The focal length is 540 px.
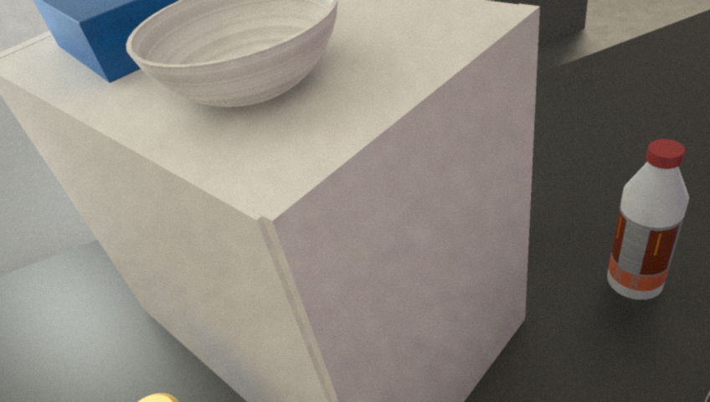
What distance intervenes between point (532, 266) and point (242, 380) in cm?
36.7

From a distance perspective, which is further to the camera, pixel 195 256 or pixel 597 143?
pixel 597 143

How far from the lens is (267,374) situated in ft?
1.451

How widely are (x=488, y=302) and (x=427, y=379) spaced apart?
0.097 meters

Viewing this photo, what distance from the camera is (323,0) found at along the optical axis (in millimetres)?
360

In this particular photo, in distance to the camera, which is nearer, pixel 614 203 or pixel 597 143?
pixel 614 203

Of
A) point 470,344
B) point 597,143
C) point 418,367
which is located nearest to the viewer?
point 418,367

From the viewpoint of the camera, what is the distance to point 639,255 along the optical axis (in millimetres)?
564

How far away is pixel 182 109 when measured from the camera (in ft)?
1.175

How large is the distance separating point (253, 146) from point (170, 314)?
0.361 metres

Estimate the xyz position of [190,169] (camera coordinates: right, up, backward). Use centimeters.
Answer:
(-9.1, 1.7, -30.1)

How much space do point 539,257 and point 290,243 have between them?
486 mm

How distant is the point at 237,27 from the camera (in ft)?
1.297

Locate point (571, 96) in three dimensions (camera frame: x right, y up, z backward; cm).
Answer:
(37.3, 17.9, -93.3)

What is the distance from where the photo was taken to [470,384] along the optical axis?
54.7 centimetres

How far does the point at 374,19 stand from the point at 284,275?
0.227 meters

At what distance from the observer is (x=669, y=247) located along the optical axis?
1.819 feet

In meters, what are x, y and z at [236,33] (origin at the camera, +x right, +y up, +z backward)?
(-0.086, 0.122, -0.395)

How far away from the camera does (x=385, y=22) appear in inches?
16.12

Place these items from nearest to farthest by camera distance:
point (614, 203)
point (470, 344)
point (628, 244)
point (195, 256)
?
point (195, 256), point (470, 344), point (628, 244), point (614, 203)

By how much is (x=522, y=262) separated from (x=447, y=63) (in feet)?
0.881

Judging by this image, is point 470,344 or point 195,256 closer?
point 195,256

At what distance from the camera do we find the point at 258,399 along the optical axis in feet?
1.770
